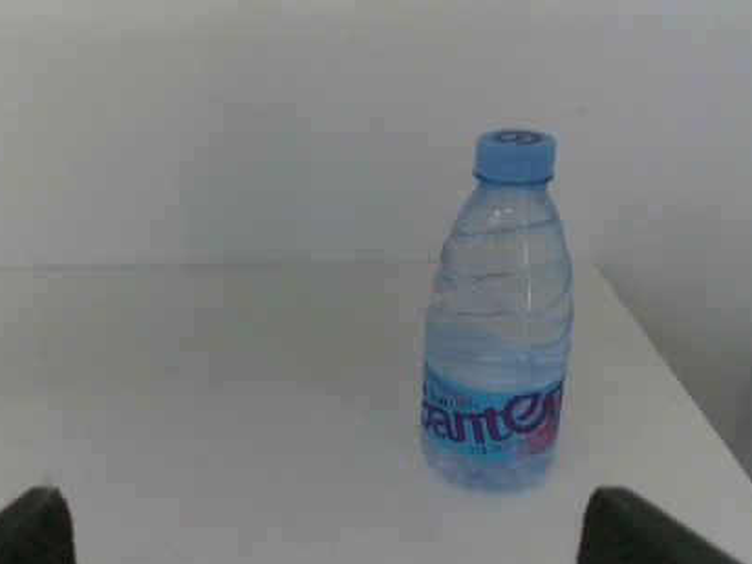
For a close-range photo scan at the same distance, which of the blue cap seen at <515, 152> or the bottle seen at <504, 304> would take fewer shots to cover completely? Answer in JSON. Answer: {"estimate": "the blue cap"}
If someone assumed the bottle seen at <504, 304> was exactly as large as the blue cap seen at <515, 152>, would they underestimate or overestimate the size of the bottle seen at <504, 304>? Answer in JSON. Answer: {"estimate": "underestimate"}
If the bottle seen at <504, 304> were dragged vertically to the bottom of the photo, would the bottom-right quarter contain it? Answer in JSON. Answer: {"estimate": "yes"}
